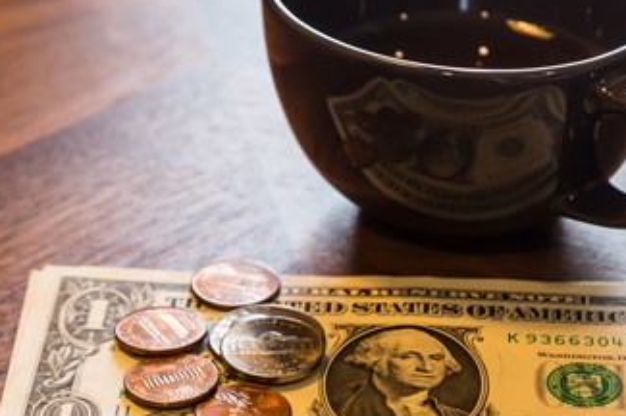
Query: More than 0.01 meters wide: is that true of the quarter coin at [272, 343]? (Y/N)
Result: Y
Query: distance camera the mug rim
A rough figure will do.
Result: Close to 0.50 meters.
